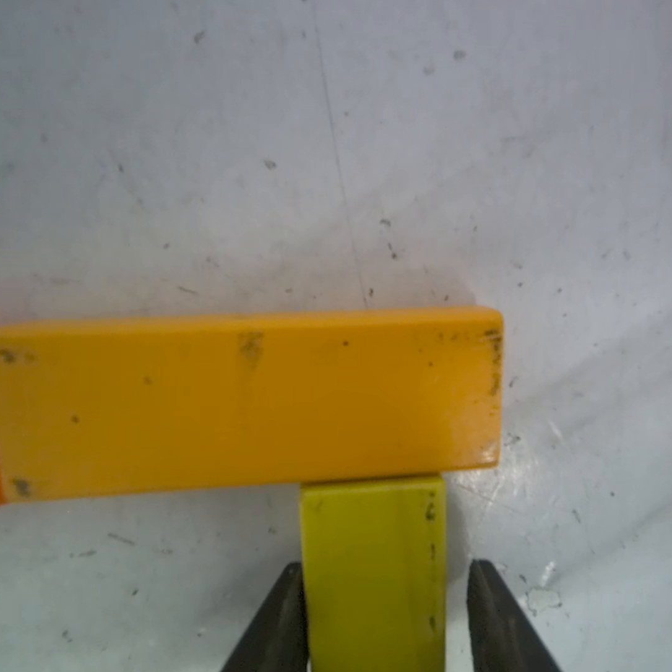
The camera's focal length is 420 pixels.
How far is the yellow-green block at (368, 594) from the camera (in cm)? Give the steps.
Real span ≈ 2.7 cm
Edge pixels: (306, 594), (445, 594)
Apparent span = 445 - 306 = 139 px
Distance = focal length * real span / apparent span = 420 * 2.7 / 139 = 8.2 cm
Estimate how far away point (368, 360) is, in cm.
7.6
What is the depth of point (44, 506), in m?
0.09
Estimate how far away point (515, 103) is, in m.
0.08
